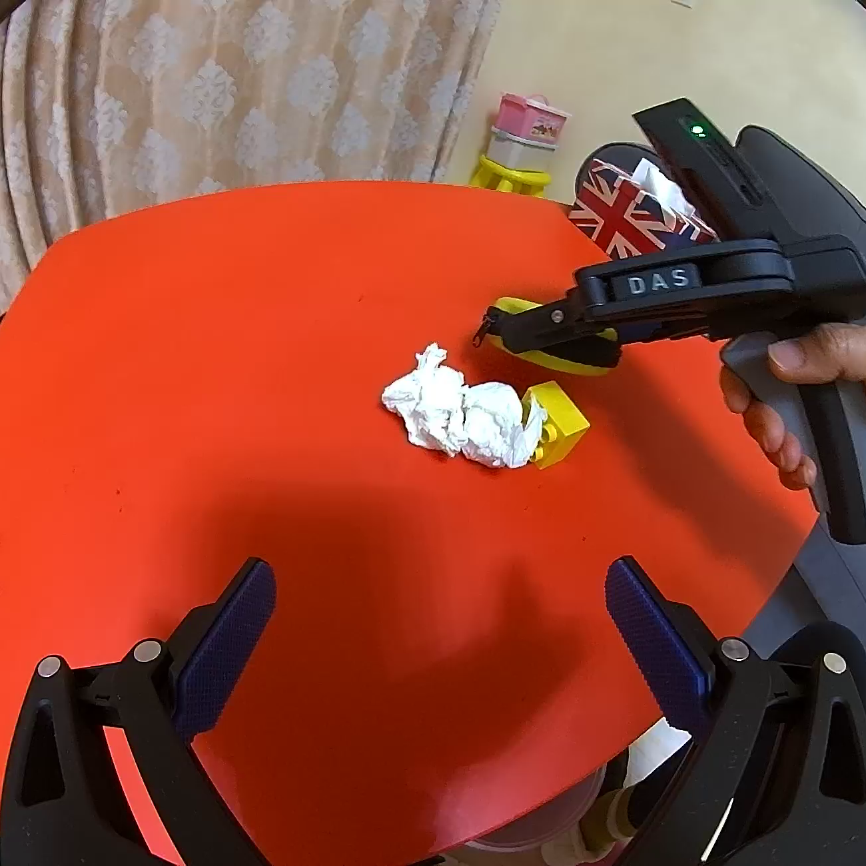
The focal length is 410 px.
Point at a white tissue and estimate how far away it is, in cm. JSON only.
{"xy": [449, 416], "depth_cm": 18.7}
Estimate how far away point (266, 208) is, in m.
0.313
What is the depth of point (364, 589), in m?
0.155
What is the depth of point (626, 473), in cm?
22.5
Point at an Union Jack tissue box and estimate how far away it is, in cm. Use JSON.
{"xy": [623, 218], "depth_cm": 38.3}
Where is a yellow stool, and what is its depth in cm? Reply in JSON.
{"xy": [489, 176], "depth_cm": 129.4}
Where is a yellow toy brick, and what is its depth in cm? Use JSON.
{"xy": [563, 428], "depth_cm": 19.0}
